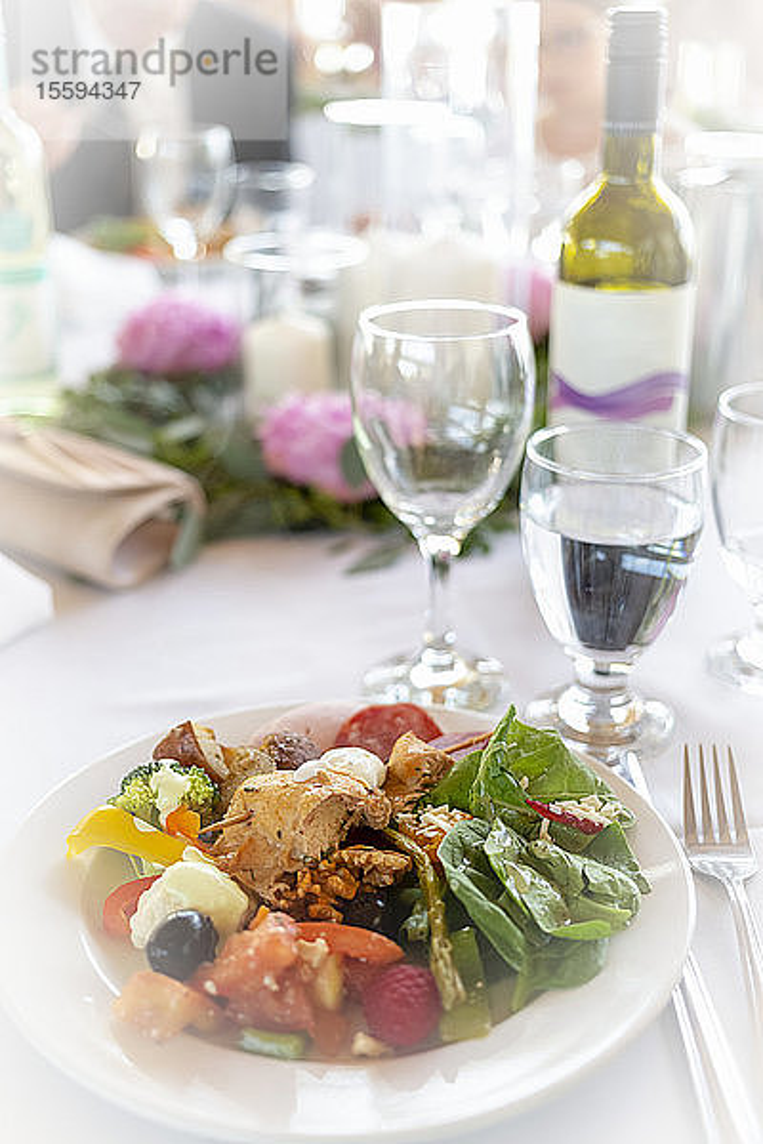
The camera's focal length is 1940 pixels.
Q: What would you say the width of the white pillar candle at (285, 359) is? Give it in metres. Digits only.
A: 0.073
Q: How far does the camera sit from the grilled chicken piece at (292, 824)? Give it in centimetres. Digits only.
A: 76.9
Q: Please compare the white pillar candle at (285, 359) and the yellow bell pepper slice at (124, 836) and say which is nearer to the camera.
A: yellow bell pepper slice
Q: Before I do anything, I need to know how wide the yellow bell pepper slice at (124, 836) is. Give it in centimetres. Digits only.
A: 1.7
